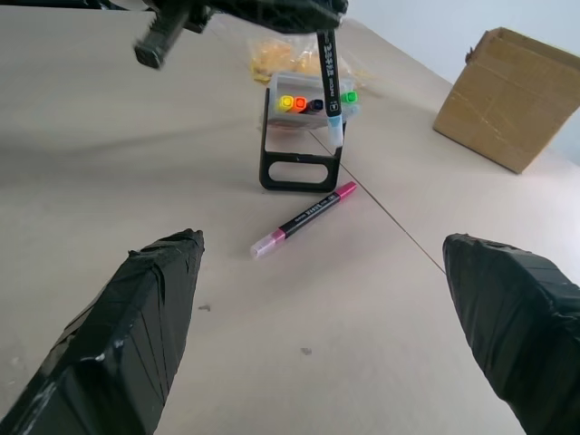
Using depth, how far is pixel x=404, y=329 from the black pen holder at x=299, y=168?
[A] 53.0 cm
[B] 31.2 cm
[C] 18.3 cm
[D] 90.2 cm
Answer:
[C] 18.3 cm
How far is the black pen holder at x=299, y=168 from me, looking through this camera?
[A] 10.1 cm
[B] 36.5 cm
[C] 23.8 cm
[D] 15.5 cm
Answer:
[B] 36.5 cm
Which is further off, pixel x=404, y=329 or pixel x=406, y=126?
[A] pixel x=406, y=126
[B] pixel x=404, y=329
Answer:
[A] pixel x=406, y=126
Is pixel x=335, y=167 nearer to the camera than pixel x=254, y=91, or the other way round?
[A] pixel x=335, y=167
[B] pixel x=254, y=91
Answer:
[A] pixel x=335, y=167
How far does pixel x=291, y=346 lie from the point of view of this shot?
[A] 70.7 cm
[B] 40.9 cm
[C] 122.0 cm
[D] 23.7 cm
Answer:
[D] 23.7 cm
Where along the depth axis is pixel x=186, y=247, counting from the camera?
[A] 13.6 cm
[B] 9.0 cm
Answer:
[B] 9.0 cm
